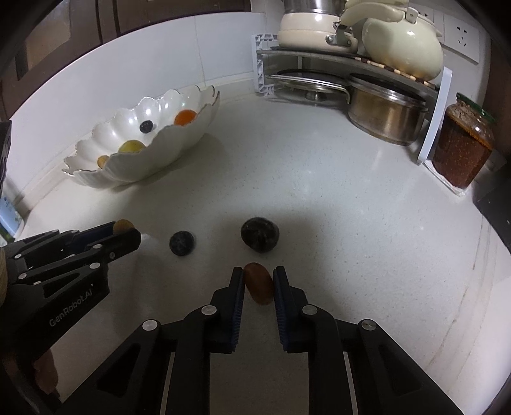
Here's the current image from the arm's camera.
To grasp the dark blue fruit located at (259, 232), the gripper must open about 1.2 inches.
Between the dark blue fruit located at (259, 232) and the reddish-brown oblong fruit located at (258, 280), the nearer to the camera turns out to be the reddish-brown oblong fruit.
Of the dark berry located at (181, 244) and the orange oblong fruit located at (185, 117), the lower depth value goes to the dark berry.
